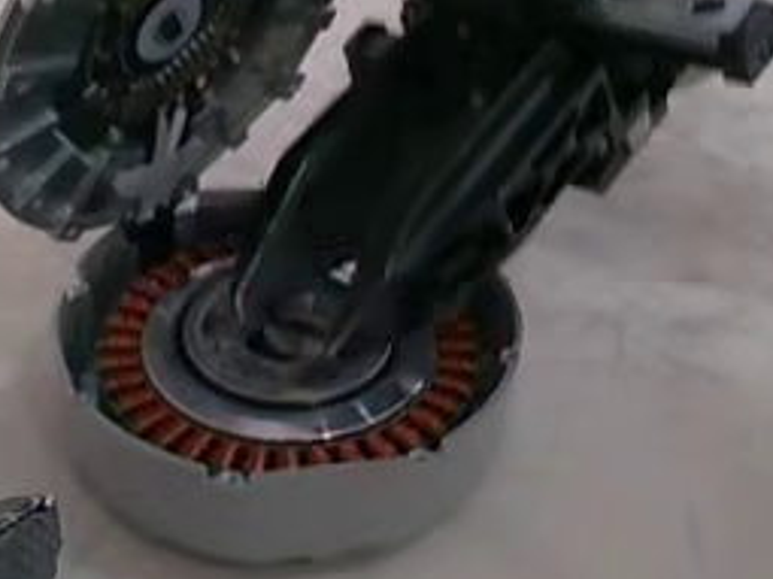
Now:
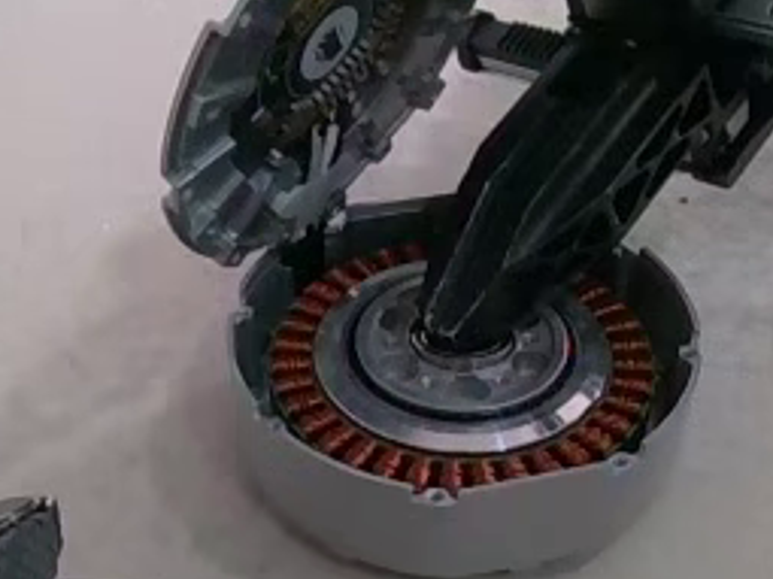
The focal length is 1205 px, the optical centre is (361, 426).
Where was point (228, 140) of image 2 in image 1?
[51, 115]
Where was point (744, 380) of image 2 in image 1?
[582, 380]
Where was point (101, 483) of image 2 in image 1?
out of view
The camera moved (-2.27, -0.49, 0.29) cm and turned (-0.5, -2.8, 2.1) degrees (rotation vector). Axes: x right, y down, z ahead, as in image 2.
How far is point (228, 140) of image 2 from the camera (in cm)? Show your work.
Match in image 1: (51, 115)
Lens distortion: small
With the camera's turn undone = (51, 115) rotated by (0.5, 2.8, -2.1) degrees = (101, 118)
Shift in x = 101 − 228 = -127 px
Pixels from centre = 101 − 361 = -260 px
Depth = (focal length × move right − pixels from centre × move ahead) ÷ shift = (1205 × (-2.27) − (-260) × 0.29) ÷ (-127) = (-2735.35 − (-75.4)) ÷ (-127) = -2659.95 ÷ (-127) = 20.9 cm
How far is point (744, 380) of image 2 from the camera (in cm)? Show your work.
Match in image 1: (582, 380)
Lens distortion: small
With the camera's turn undone = (582, 380) rotated by (0.5, 2.8, -2.1) degrees = (642, 360)
Shift in x = 642 − 744 = -102 px
Pixels from centre = 642 − 361 = 281 px
Depth = (focal length × move right − pixels from centre × move ahead) ÷ shift = (1205 × (-2.27) − 281 × 0.29) ÷ (-102) = (-2735.35 − 81.49) ÷ (-102) = -2816.84 ÷ (-102) = 27.6 cm
